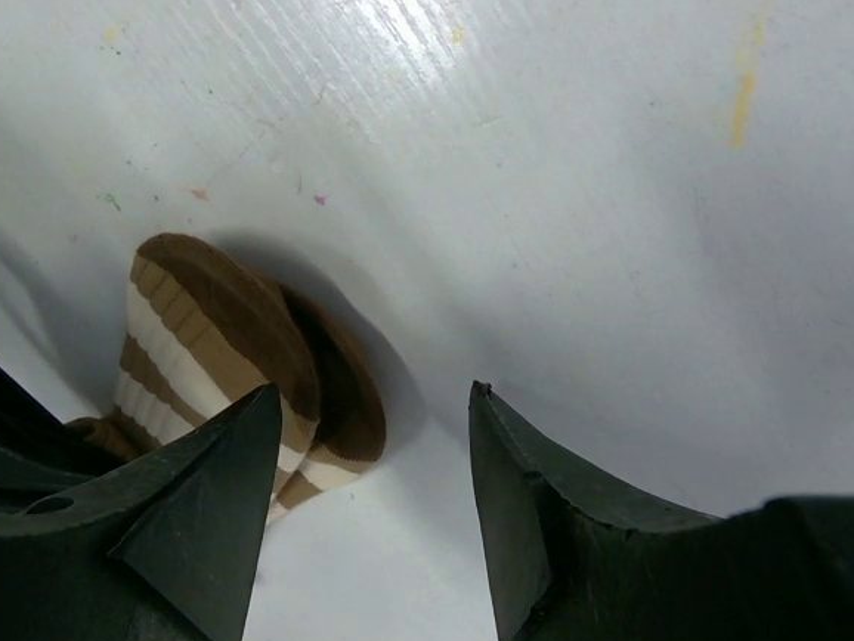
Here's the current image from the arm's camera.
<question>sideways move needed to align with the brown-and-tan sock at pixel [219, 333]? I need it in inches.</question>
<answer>Looks like 1.7 in left.</answer>
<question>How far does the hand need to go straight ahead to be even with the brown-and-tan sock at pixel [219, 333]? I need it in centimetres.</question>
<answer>About 2.3 cm along the axis.</answer>
